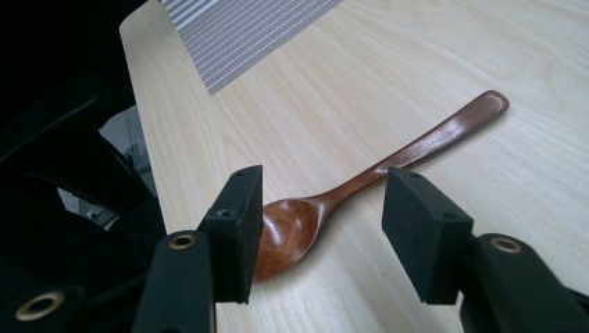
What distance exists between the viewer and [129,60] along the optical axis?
0.384 metres

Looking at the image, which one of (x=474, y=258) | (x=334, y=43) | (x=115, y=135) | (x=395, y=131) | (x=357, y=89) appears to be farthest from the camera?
(x=115, y=135)

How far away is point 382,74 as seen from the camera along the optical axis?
0.209 m

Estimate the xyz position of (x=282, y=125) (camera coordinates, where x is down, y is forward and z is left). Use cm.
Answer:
(-3.0, 22.2, 0.8)

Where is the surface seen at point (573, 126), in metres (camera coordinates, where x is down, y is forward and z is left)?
(-0.019, 0.146, -0.136)

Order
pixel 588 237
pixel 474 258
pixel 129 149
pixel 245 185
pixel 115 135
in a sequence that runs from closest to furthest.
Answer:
pixel 474 258 < pixel 245 185 < pixel 588 237 < pixel 129 149 < pixel 115 135

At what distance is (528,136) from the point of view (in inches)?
5.99

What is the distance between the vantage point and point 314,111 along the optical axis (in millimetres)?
216

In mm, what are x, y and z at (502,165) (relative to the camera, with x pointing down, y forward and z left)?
(0, 150, -104)

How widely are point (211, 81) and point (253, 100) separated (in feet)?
0.208

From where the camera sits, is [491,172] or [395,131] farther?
[395,131]

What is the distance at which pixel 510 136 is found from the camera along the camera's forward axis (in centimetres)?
15.5

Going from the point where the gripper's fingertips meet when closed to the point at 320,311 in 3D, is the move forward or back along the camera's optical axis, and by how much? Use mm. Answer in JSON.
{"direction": "forward", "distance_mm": 38}

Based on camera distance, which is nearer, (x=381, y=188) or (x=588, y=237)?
(x=588, y=237)

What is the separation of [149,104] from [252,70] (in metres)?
0.121

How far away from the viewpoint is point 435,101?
18.2 centimetres

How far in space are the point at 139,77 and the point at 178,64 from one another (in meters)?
0.059

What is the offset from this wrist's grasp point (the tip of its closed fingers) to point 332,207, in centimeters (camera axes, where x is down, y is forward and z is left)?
(1.6, 5.1, -1.2)

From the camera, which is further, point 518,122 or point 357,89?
point 357,89

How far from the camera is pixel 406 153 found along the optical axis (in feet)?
0.544

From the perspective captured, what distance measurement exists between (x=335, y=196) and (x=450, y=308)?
7.3 centimetres

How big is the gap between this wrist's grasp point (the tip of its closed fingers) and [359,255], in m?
0.064

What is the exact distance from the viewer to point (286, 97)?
234 mm

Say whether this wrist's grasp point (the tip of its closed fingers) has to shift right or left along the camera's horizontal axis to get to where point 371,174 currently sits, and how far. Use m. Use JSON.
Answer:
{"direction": "right", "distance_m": 0.034}

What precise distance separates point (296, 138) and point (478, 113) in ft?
0.360

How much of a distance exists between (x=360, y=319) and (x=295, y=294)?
0.036m

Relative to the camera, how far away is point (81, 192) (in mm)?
457
